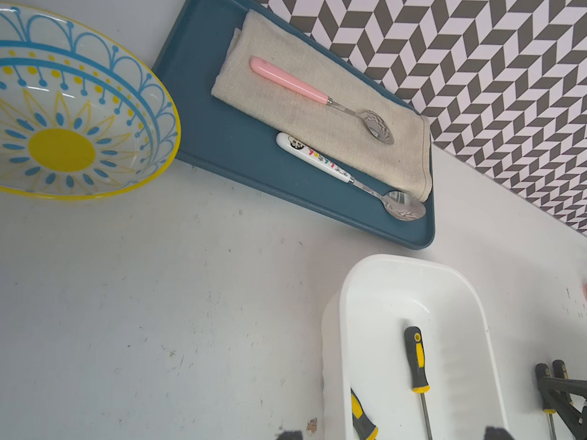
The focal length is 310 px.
the point at (182,188) camera range (meters) ... 0.304
measured distance the point at (182,188) to the point at (154,206) (meters) ... 0.027
sensor-to-point at (189,82) distance (meters) ... 0.344
the point at (283,249) range from camera (meters) ... 0.310
